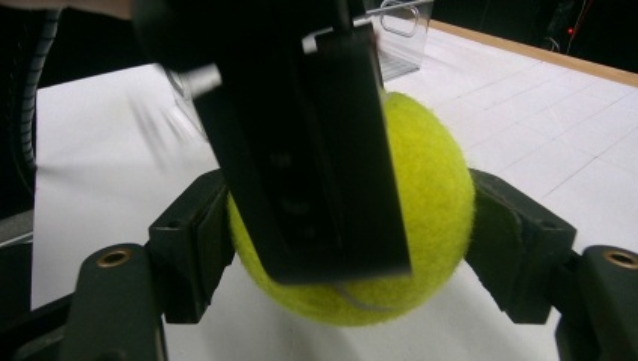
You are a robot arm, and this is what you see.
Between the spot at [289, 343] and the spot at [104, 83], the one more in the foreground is the spot at [289, 343].
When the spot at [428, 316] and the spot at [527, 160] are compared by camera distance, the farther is the spot at [527, 160].
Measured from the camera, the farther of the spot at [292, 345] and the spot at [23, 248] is the spot at [23, 248].
